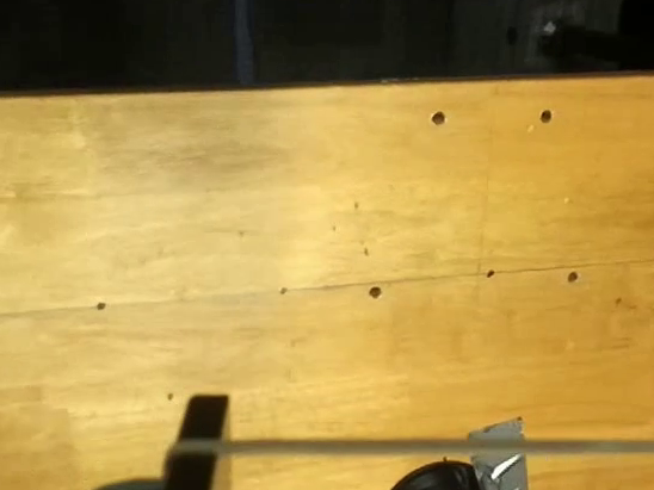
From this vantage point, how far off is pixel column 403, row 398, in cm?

67.8 cm

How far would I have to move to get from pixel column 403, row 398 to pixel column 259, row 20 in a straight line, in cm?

77.8 cm

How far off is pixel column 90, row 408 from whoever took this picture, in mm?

620 mm

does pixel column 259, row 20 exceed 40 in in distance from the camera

yes

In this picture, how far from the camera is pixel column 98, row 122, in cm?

55.8 cm

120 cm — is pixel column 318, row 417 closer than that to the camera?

yes

